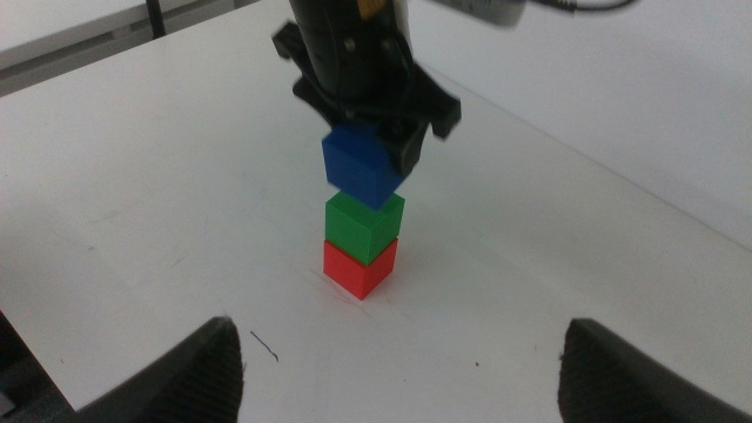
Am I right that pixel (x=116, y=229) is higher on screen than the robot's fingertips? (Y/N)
Y
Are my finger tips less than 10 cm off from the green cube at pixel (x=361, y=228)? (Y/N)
N
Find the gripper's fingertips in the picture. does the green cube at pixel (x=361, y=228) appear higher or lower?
higher
